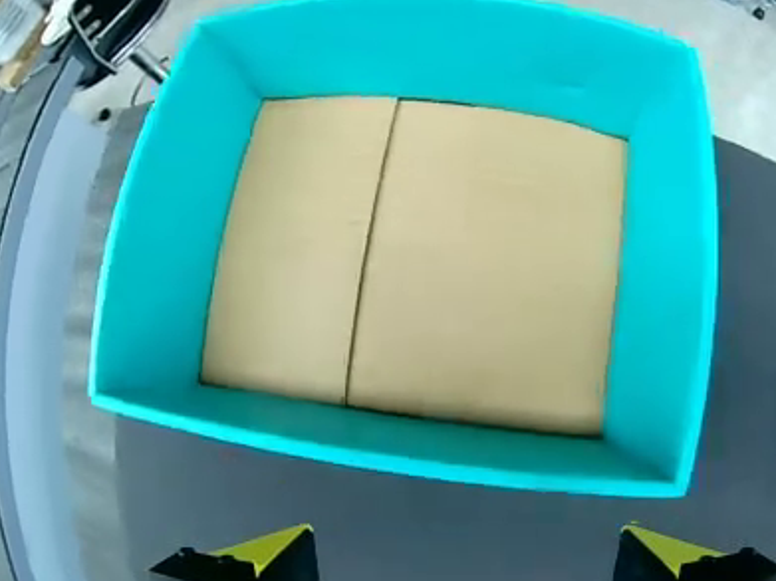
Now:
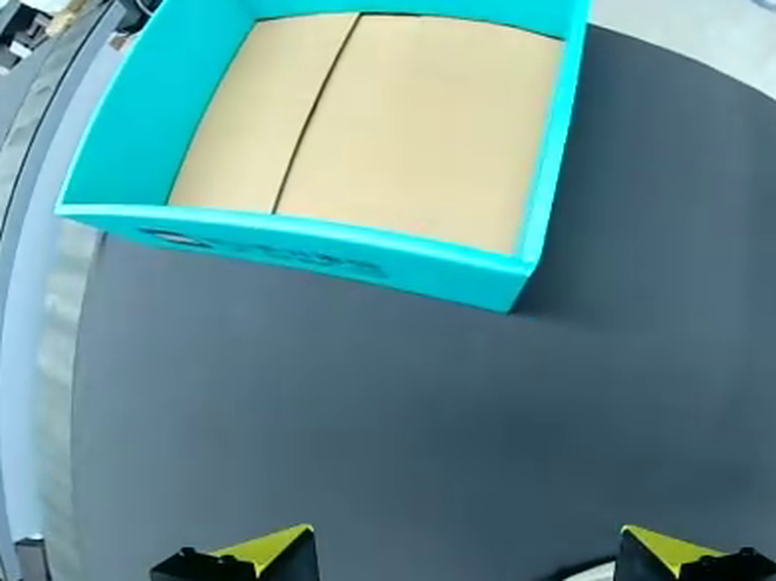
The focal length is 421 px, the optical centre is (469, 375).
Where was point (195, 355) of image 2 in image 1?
[283, 512]
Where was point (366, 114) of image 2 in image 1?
[435, 241]
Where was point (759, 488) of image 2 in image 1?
out of view
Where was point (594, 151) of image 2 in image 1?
hidden
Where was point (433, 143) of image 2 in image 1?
[517, 280]
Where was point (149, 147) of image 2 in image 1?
[174, 287]
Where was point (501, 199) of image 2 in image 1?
[590, 340]
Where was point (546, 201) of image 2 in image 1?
[699, 433]
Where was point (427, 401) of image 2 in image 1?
[536, 534]
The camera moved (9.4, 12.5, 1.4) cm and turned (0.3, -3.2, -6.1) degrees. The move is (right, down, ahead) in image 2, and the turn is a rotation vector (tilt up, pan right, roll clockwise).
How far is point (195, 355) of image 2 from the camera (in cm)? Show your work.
In image 1: (283, 512)
Lens distortion: too large to triangulate
Estimated depth ≈ 32.9 cm
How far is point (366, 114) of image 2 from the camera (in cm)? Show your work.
In image 1: (435, 241)
Lens distortion: too large to triangulate
Estimated depth ≈ 31.2 cm
